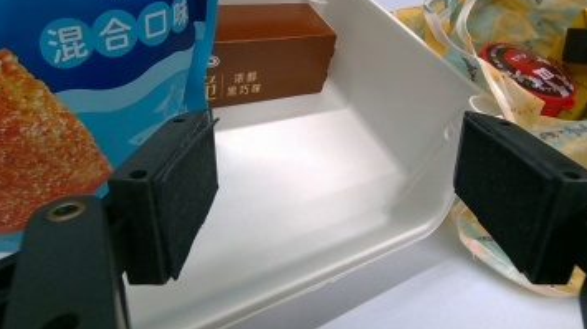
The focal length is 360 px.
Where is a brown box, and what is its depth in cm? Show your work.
Position in the image: (270, 52)
Opposite edges: (269, 5), (272, 98)
Size in the image = sqrt((272 - 269)^2 + (98 - 5)^2) = 93 px
Real size: about 6.7 cm
Distance from the camera = focal length * real size / size in the image = 360 * 6.7 / 93 = 25.9 cm
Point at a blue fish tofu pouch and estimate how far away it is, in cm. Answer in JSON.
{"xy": [88, 60], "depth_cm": 12.3}
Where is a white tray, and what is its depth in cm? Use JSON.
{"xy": [394, 76], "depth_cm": 23.7}
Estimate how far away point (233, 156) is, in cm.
22.6
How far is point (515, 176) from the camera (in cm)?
8.3
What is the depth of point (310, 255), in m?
0.190
